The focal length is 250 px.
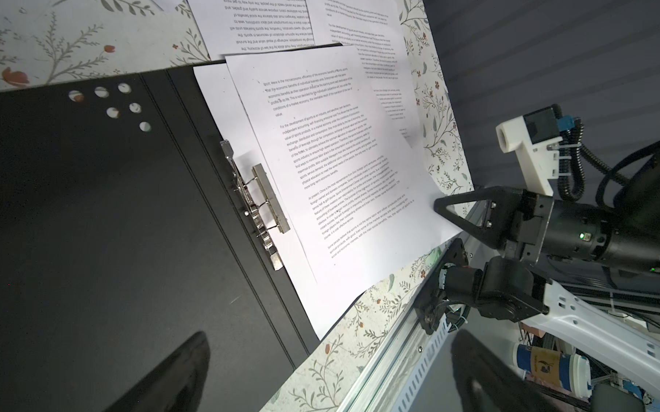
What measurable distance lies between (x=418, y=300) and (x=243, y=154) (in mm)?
359

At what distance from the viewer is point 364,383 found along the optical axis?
1.121 feet

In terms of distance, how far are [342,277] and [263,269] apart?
11.3 cm

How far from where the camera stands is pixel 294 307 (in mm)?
279

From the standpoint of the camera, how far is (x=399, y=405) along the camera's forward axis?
380 mm

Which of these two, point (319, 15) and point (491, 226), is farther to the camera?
point (319, 15)

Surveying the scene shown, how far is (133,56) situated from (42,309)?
7.28 inches

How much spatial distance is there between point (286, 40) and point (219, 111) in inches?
4.95

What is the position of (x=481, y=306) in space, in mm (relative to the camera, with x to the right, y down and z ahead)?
(239, 148, 389)

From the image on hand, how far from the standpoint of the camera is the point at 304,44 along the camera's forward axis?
308 millimetres

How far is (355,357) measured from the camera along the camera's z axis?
33.5 centimetres

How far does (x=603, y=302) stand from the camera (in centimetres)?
57.0

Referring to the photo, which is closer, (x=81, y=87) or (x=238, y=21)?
(x=81, y=87)

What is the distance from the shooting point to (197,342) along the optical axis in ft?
0.29

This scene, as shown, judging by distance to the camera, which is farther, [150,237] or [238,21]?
[238,21]

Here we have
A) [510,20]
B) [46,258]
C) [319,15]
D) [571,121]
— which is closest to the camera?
[46,258]

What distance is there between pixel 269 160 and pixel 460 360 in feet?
0.77

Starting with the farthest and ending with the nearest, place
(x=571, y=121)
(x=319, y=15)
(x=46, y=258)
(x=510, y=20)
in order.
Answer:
(x=510, y=20) > (x=319, y=15) > (x=571, y=121) > (x=46, y=258)

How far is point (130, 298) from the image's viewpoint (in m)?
0.19

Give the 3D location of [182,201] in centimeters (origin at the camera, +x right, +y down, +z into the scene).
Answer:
(-13.0, -0.4, 21.6)

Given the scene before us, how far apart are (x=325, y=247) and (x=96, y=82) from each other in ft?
0.83

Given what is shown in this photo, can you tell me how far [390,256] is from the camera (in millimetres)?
387

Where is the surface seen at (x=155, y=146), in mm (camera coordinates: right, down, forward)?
(-146, -47, 206)
